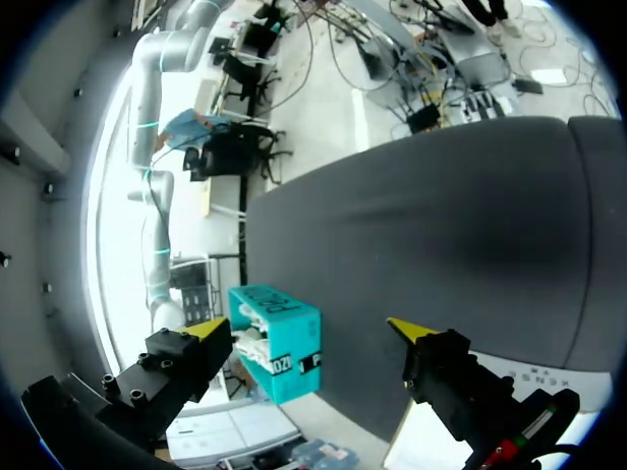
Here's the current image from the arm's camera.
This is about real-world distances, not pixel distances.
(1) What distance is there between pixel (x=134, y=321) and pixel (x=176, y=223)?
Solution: 1.70 metres
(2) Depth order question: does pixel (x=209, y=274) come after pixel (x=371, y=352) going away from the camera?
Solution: yes
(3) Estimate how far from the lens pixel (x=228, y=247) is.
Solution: 3.14 metres
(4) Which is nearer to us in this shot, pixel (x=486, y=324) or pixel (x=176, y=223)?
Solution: pixel (x=486, y=324)
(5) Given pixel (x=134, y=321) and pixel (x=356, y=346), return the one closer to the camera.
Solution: pixel (x=356, y=346)
